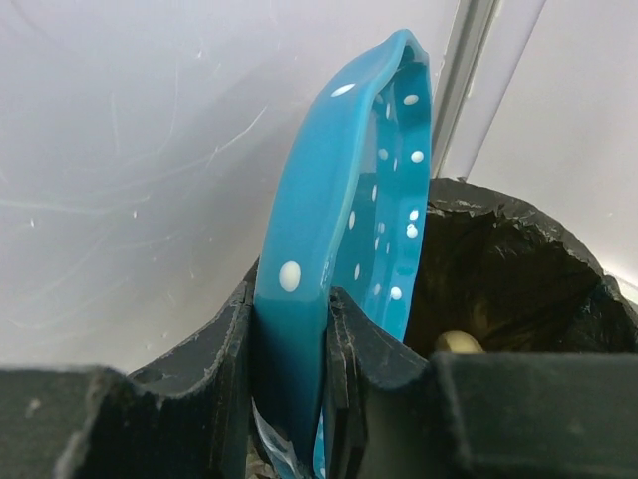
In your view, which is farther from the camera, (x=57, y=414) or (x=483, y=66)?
(x=483, y=66)

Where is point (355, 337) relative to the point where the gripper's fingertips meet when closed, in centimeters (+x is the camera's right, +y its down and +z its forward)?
(1.7, 0.3, -5.3)

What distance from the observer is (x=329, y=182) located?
0.11 m

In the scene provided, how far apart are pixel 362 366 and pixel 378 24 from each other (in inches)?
11.84

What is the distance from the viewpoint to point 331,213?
4.38 inches

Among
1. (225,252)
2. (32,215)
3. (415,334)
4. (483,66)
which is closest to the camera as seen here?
(32,215)

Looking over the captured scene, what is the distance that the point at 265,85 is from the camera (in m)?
0.26

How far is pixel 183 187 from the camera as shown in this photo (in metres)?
0.25

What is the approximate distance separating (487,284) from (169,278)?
237mm

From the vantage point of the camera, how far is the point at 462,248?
32.5 cm

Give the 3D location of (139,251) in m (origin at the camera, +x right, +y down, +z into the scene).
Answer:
(-0.107, 0.007, 0.250)

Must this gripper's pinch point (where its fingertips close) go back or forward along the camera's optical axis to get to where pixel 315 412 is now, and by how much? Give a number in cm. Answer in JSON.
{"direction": "back", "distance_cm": 3.9}

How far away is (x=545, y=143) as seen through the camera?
1.668 ft

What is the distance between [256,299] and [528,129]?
497 millimetres

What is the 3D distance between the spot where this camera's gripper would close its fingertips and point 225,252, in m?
0.19

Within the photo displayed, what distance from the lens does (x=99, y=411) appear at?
3.2 cm

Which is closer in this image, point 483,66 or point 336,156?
point 336,156

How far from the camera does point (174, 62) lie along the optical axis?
0.20 metres

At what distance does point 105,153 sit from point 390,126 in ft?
0.48

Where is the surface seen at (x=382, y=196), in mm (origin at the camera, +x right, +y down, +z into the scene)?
(37, -26, 258)

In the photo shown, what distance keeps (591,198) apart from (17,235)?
1.852ft

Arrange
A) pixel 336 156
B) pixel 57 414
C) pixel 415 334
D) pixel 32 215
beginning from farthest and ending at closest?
1. pixel 415 334
2. pixel 32 215
3. pixel 336 156
4. pixel 57 414

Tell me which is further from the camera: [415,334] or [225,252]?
[415,334]

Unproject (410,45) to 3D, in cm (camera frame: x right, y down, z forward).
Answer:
(3.6, -7.8, 17.4)

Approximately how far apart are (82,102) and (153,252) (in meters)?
0.11

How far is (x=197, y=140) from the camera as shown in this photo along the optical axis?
23.8 centimetres

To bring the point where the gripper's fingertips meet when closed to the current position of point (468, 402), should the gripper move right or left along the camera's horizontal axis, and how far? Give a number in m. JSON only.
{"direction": "right", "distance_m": 0.021}
